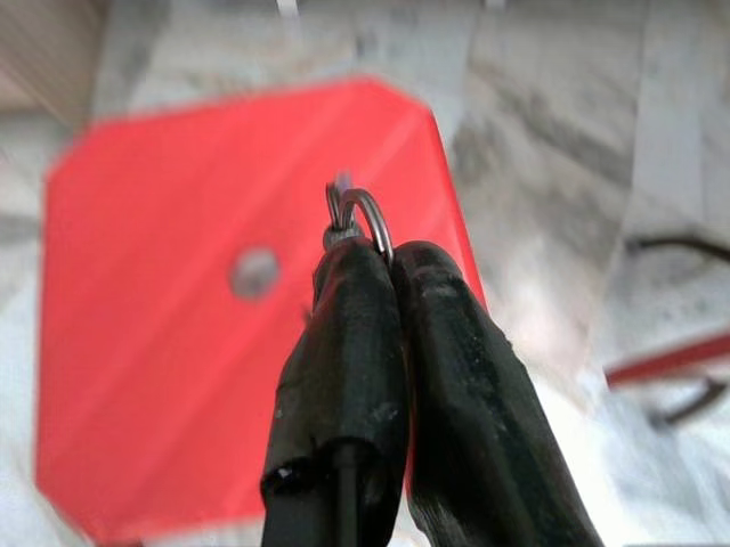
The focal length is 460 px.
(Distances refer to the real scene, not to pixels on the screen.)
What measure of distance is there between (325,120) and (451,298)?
0.842 ft

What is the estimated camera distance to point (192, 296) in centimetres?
26.4

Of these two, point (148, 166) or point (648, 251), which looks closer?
point (148, 166)

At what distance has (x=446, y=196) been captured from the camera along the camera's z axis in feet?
0.941

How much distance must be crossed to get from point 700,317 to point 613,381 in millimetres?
410

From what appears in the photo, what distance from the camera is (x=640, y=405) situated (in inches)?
26.55

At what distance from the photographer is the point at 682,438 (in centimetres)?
66.0

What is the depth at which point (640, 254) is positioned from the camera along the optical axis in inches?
29.81

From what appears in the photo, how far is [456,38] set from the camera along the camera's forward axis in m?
0.889

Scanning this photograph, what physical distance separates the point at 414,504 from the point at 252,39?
991 millimetres

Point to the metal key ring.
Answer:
(362, 217)

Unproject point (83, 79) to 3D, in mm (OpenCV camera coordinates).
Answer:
(-505, -344, 830)

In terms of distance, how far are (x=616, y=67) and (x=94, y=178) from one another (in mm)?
915

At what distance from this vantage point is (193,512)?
0.755 feet

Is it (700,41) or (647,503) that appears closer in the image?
(647,503)

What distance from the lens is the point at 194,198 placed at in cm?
28.4

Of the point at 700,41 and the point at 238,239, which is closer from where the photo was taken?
the point at 238,239

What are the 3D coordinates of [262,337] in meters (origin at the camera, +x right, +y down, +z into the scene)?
(-0.055, 0.038, 0.254)
